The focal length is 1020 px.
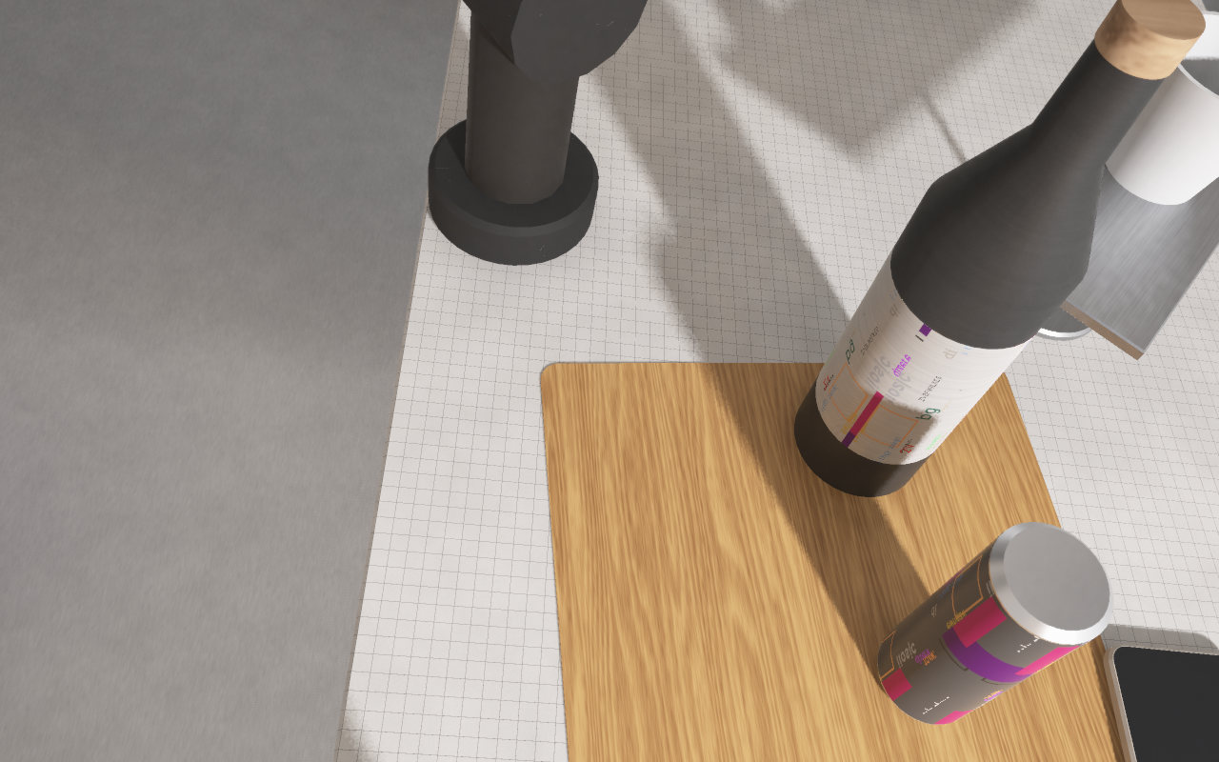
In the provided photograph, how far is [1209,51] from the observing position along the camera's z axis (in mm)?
560

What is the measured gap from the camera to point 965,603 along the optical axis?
435mm

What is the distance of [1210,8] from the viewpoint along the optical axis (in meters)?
2.60

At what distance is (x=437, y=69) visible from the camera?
2.06 metres

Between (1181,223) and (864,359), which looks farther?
(1181,223)

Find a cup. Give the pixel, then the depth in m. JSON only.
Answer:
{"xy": [1176, 130], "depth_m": 0.532}

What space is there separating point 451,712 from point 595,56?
0.33 meters

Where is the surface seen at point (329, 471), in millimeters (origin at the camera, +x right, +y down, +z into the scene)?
(-425, 137, 1550)

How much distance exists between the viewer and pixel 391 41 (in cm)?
208.1

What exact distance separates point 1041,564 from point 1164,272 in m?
0.22

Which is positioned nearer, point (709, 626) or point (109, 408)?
point (709, 626)

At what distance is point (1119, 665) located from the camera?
537 millimetres

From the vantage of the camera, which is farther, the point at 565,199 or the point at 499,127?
the point at 565,199

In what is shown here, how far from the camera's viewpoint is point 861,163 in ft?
2.39

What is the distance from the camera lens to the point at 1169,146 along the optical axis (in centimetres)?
54.1

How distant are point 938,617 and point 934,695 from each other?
1.90 inches

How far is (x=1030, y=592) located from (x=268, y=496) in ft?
4.25

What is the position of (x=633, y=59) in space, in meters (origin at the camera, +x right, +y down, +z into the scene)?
(0.018, -0.238, 0.753)
